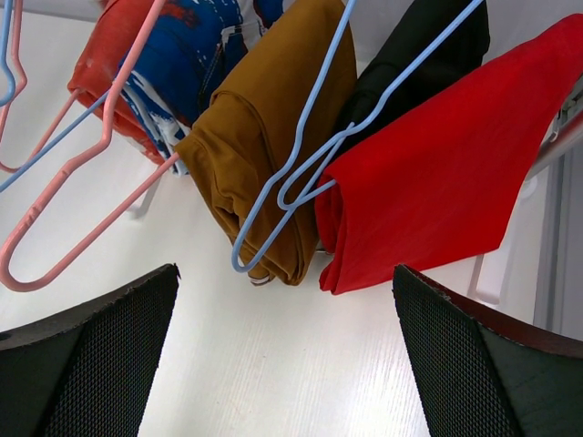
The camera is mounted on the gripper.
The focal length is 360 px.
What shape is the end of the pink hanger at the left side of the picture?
A rounded, narrow loop
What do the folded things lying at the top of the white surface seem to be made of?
They seem to be made of soft fabric.
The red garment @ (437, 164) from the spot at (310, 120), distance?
around 0.126 m
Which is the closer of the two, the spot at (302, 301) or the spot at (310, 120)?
the spot at (310, 120)
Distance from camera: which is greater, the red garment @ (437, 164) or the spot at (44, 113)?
the spot at (44, 113)
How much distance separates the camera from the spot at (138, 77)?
around 0.307 m
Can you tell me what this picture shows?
It shows two dark gripper fingers over a white surface, with folded cloth items in several colours and some pink and blue hangers above them.
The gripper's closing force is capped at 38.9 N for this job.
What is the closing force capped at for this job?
The closing force is capped at 38.9 N.
